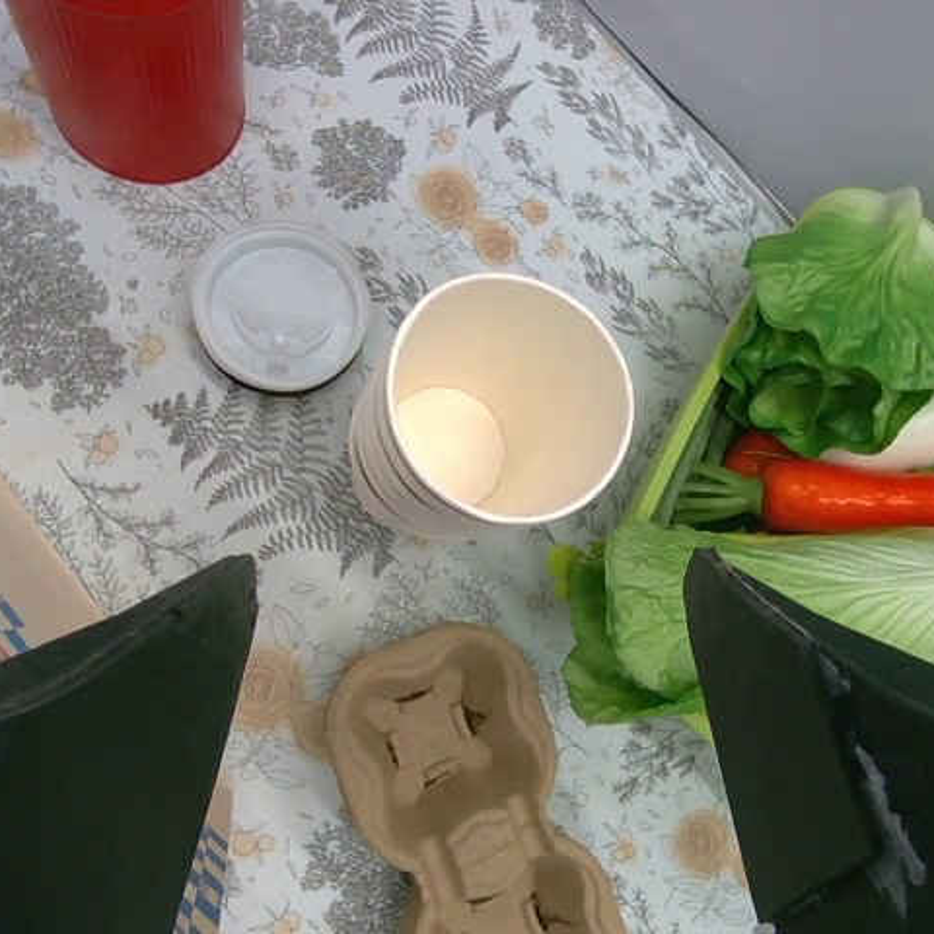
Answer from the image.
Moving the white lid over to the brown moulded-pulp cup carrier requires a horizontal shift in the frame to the right.
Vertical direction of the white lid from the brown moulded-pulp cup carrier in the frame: up
